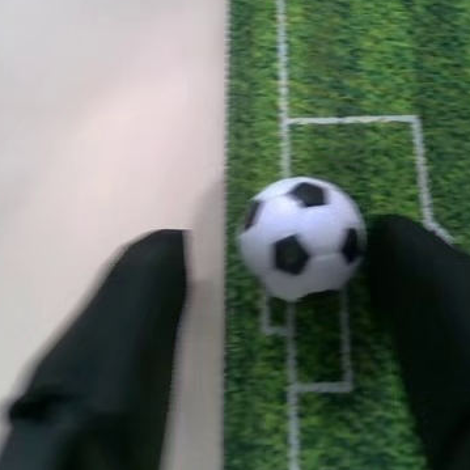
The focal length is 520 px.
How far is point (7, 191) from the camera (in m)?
0.12
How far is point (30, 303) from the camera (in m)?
0.11
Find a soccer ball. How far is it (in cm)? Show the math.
Position in the image: (301, 235)
Opposite edges: (241, 253), (361, 220)
Apparent size = sqrt((361 - 241)^2 + (253 - 220)^2) = 124 px
Physical size ≈ 2.1 cm
Distance = focal length * physical size / apparent size = 520 * 2.1 / 124 = 8.8 cm
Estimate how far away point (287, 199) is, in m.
0.09
